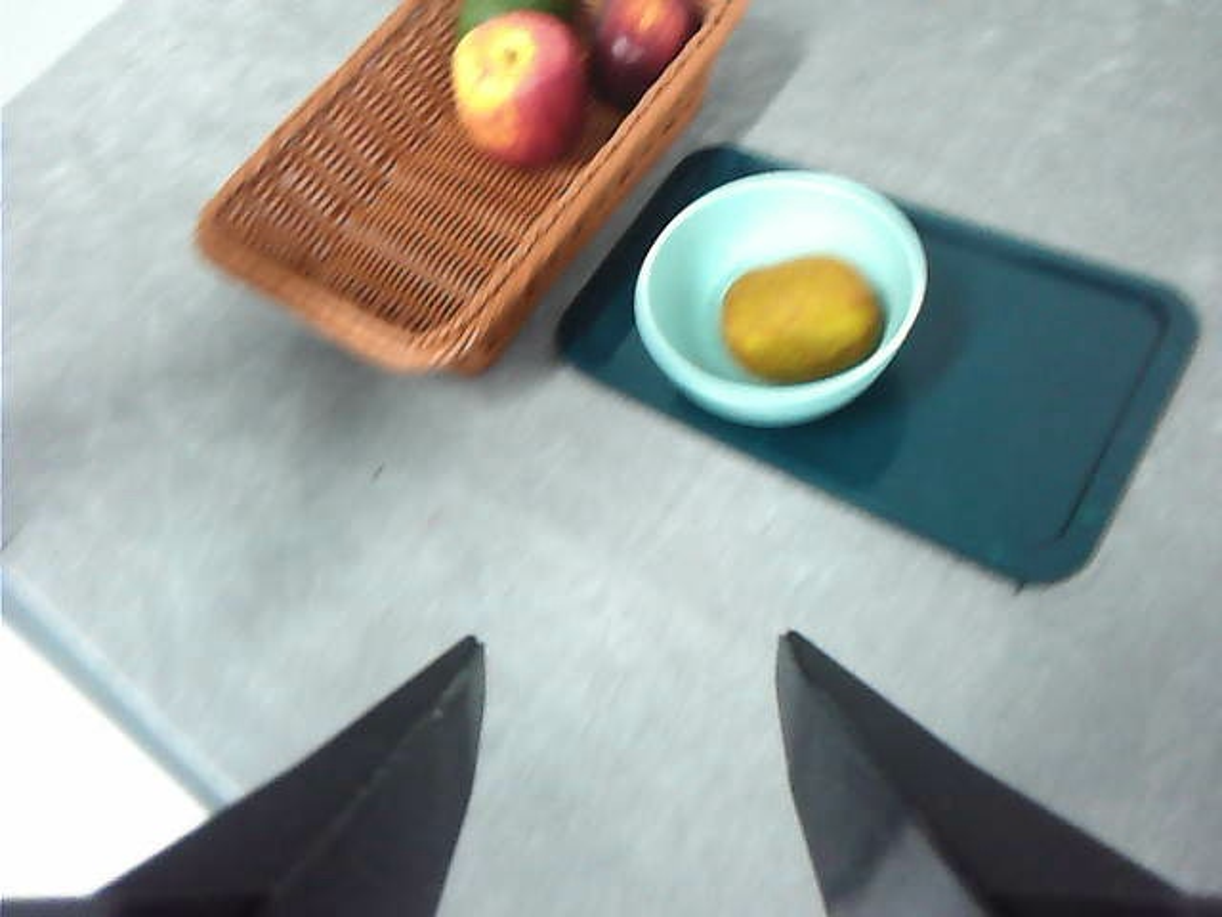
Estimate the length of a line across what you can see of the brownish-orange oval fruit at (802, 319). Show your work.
Actual size ≈ 7.0 cm
Endpoints: (723, 342), (879, 297)
Apparent size = √((879 - 723)² + (342 - 297)²) = 162 px
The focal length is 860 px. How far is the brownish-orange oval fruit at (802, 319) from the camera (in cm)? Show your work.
Depth = focal length · actual size / apparent size = 860 · 7.0 / 162 = 37.2 cm
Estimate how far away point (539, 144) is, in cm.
46.6
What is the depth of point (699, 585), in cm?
37.8
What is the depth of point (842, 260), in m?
0.39
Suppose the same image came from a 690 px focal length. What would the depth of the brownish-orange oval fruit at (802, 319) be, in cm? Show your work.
Depth = focal length · actual size / apparent size = 690 · 7.0 / 162 = 29.8 cm
